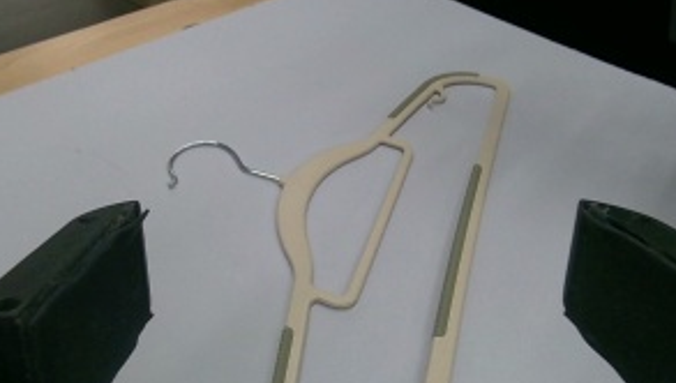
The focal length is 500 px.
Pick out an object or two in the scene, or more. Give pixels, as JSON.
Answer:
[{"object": "hanger", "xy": [462, 224]}]

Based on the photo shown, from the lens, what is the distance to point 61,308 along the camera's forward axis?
0.210 feet

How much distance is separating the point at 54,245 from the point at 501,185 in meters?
0.33

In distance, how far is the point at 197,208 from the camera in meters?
0.31

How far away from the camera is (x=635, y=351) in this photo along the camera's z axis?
8.3cm

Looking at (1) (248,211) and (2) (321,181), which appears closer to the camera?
(1) (248,211)

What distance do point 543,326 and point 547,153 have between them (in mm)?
161

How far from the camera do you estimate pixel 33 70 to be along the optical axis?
0.43 m

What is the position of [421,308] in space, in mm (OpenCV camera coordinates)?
(45, 64, 277)

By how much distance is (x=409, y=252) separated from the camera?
0.30m

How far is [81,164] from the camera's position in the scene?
324 millimetres

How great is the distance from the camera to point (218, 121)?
37.4cm

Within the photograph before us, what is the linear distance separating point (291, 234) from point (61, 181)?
6.05 inches

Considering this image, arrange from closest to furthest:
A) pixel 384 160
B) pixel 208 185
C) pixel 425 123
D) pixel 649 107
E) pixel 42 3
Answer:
pixel 208 185, pixel 384 160, pixel 425 123, pixel 649 107, pixel 42 3

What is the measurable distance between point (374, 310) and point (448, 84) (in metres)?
0.25

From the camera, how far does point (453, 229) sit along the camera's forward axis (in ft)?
1.06

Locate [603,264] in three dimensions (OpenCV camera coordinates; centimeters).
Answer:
(4.5, 1.2, 8.8)

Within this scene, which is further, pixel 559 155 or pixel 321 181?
pixel 559 155
